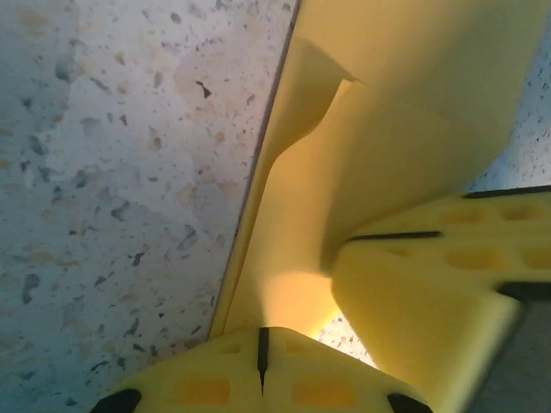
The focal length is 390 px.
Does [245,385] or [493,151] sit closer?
[245,385]

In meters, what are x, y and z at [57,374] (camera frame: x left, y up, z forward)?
(0.038, -0.030, 0.066)

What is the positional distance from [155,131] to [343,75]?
44 mm

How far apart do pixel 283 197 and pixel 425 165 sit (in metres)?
0.05

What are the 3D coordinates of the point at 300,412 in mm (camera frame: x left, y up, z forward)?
(-4, -30, 58)

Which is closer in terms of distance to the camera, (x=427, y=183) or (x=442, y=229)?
(x=442, y=229)

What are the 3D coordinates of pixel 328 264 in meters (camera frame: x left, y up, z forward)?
(-0.013, -0.015, 0.100)

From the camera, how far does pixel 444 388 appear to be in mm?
68

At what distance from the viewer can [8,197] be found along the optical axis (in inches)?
2.13

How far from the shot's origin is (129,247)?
6.8 centimetres

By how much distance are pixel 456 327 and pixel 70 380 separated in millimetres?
68

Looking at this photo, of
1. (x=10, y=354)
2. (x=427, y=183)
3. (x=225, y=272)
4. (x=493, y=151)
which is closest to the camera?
(x=10, y=354)

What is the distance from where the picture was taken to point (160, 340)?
77 millimetres

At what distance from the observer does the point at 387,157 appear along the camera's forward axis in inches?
4.03

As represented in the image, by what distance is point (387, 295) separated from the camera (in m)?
0.08

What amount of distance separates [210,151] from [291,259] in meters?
0.03

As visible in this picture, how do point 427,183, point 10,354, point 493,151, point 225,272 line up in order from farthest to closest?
point 493,151, point 427,183, point 225,272, point 10,354

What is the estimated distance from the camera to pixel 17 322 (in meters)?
0.06

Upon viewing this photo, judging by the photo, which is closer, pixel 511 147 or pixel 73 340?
pixel 73 340

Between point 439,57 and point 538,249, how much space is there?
0.06 meters

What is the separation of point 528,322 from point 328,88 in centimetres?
5.6

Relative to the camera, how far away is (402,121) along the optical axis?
10.2cm

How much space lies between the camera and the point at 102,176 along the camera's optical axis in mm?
61
